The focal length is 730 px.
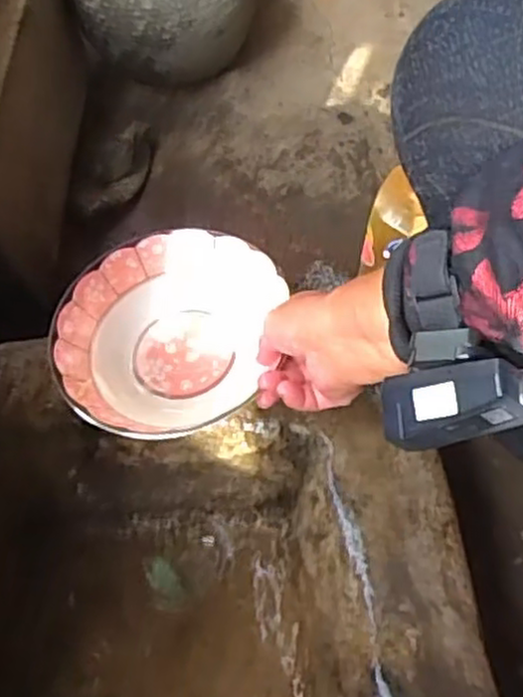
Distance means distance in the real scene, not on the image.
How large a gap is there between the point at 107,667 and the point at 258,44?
77.3cm

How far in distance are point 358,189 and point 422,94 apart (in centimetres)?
49.0

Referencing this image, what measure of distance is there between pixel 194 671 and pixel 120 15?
67.3cm

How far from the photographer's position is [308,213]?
0.82 metres

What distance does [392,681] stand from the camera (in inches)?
18.18

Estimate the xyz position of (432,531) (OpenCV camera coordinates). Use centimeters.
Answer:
(11.7, 12.0, 50.6)

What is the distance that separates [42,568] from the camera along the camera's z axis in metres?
0.61

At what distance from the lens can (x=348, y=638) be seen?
48.8 cm

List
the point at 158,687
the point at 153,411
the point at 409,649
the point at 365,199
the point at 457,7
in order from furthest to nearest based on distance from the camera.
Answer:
the point at 365,199, the point at 158,687, the point at 153,411, the point at 409,649, the point at 457,7

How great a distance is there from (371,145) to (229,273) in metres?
0.40

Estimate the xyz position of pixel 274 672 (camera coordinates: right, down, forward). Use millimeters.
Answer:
(13, 237, 584)

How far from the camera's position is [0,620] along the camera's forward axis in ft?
1.94

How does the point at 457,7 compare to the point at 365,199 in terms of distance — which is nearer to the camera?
the point at 457,7

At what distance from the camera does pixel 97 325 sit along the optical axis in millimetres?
560

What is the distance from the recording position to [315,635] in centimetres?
55.6

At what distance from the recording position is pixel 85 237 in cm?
79.5

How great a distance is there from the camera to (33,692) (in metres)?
0.58

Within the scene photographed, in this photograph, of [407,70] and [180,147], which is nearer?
[407,70]

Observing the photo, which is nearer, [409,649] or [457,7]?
[457,7]

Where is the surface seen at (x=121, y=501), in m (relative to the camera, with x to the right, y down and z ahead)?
(-0.113, 0.121, 0.635)

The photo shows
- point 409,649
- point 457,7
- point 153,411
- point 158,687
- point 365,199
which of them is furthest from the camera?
point 365,199

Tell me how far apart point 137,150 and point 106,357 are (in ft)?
1.25

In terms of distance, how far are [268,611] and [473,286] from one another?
38.2cm
